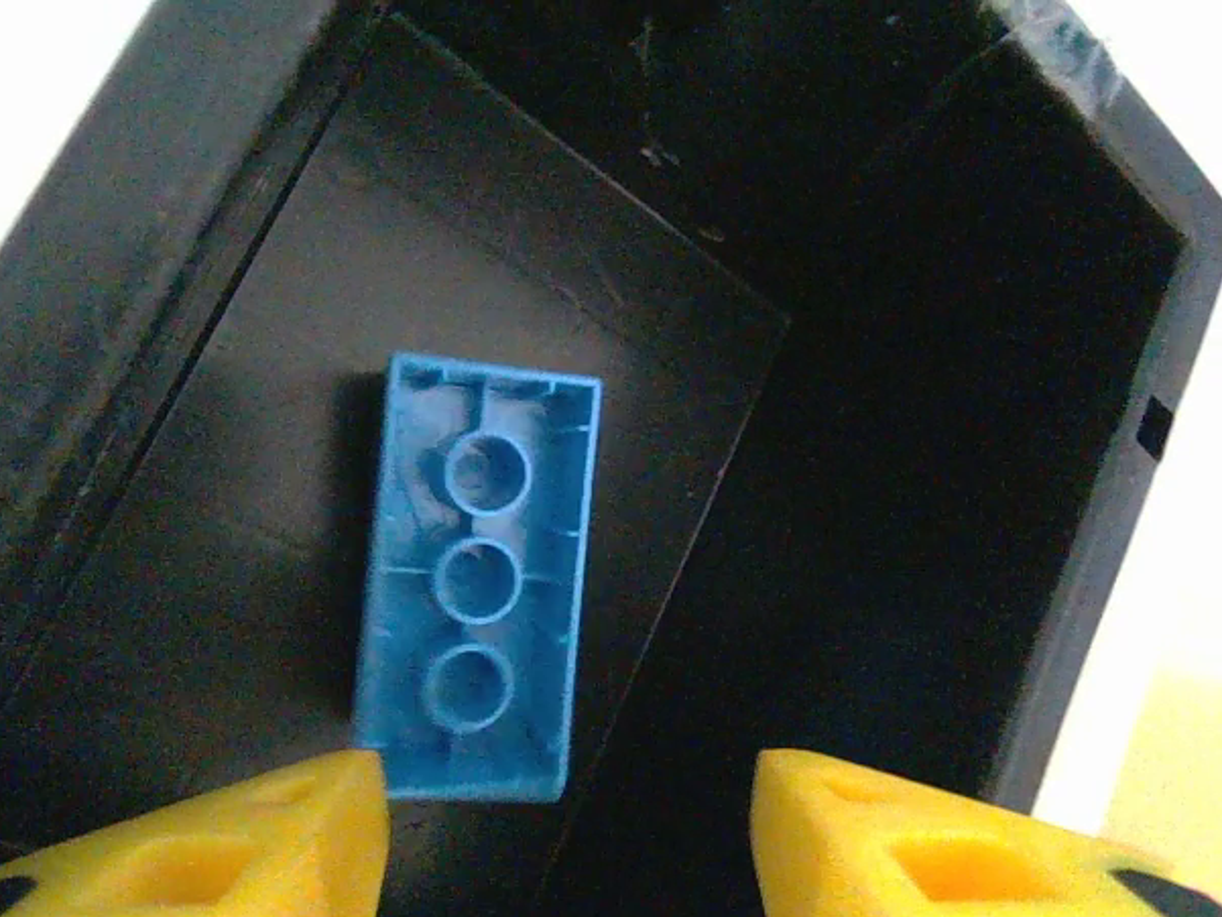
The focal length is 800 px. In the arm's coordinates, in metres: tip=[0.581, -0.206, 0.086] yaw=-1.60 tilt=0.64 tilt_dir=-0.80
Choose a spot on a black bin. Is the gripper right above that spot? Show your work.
Black bin: at (210, 364)
Where the gripper would land: (477, 724)
Gap right in the image ~ -0.035 m
Gap up in the image ~ 0.055 m
Image right, in the arm's axes = (cos(yaw), sin(yaw)) = (cos(-1.60), sin(-1.60)) = (-0.029, -1.000)
Image up, in the arm's axes = (-sin(yaw), cos(yaw)) = (1.000, -0.029)
Move = gap right * image right + gap up * image up = -0.035 * (-0.029, -1.000) + 0.055 * (1.000, -0.029) = (0.056, 0.033) m
Goal = tip + move = (0.581, -0.206) + (0.056, 0.033) = (0.637, -0.173) m
Distance to move = sqrt(0.056**2 + 0.033**2) = 0.065 m
Lined up (within 0.02 m)? 0.065 >= 0.02, so no
